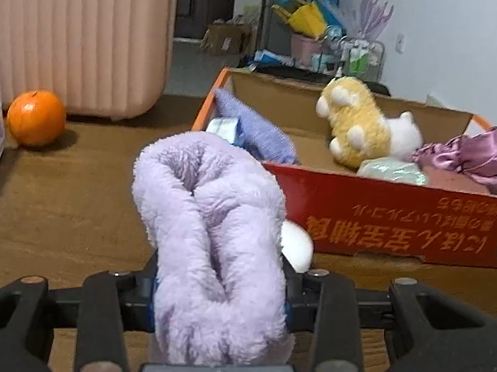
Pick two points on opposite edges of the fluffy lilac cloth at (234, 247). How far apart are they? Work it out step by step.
Real size ~ 3.8 cm
Opposite edges: (155, 252), (280, 245)
Size in the image = sqrt((280 - 155)**2 + (252 - 245)**2) = 125 px
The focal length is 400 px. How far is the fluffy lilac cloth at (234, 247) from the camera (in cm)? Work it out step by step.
Depth = focal length * real size / size in the image = 400 * 3.8 / 125 = 12.2 cm
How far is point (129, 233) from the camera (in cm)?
28.8
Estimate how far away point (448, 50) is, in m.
1.286
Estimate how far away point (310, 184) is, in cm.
26.0
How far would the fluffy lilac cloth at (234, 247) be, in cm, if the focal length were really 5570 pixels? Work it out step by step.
Depth = focal length * real size / size in the image = 5570 * 3.8 / 125 = 169.3 cm
